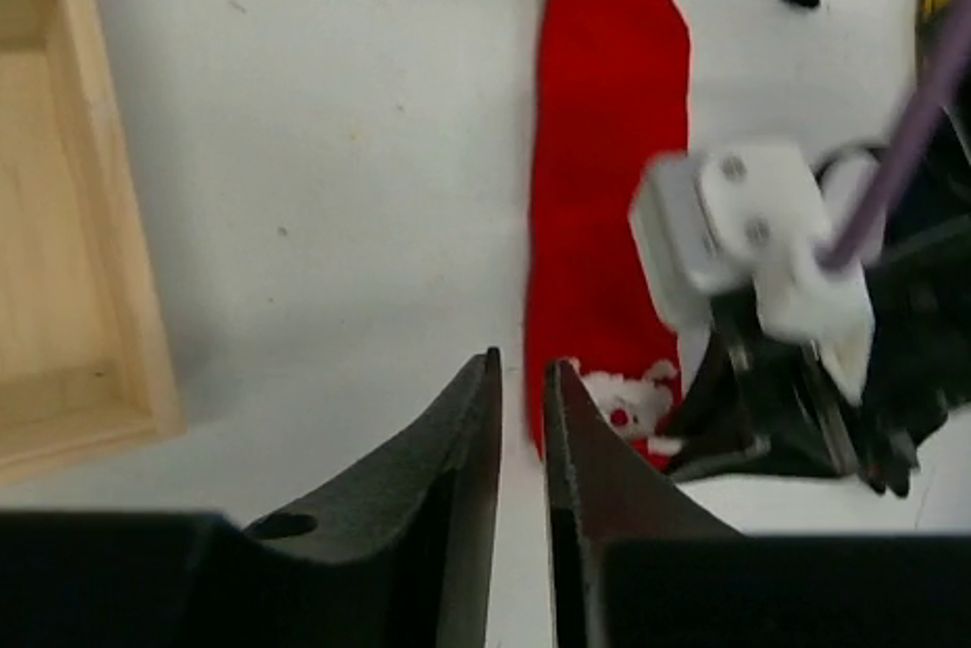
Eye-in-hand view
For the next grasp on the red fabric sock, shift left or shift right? right
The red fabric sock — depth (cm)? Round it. approximately 36 centimeters
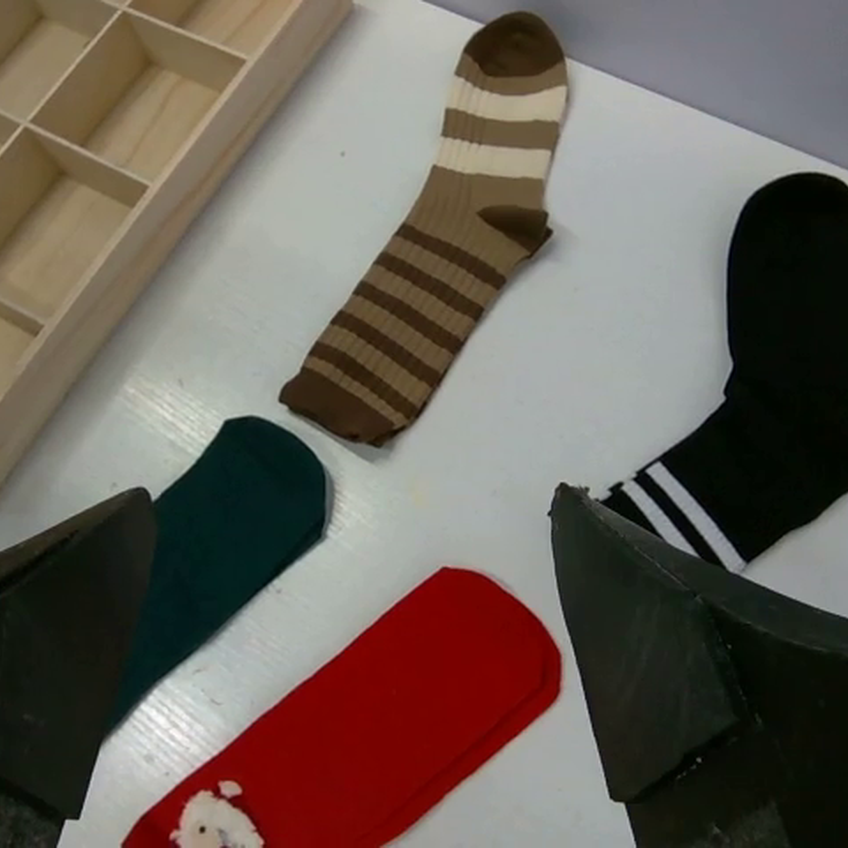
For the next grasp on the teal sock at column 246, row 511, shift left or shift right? left
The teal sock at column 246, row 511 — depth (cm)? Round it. approximately 40 centimeters
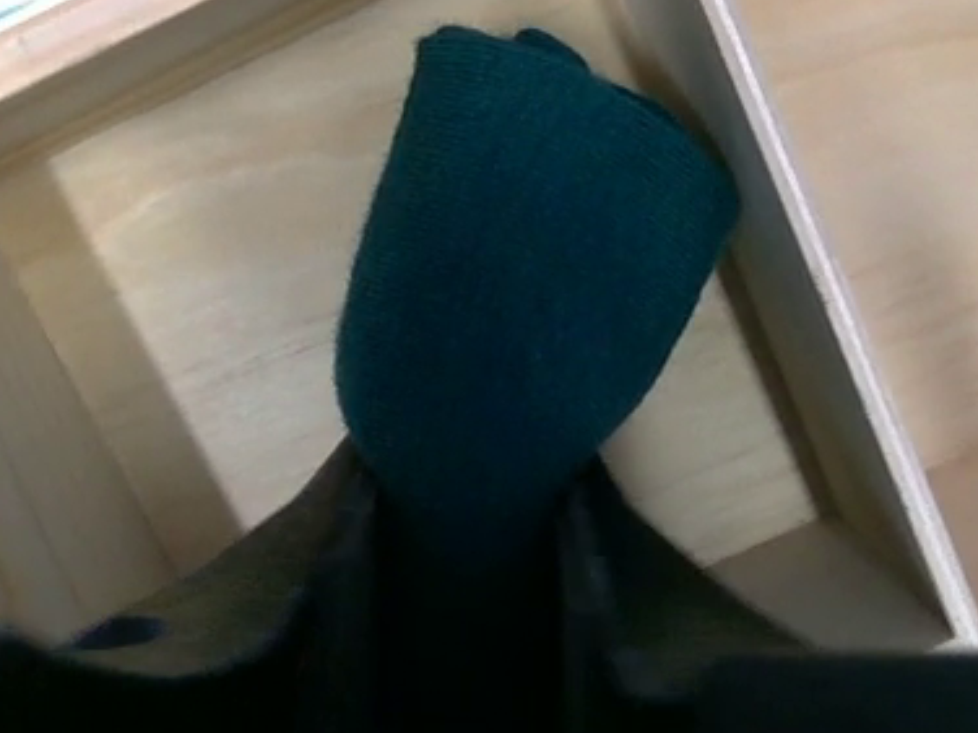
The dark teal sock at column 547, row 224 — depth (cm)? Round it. approximately 11 centimeters
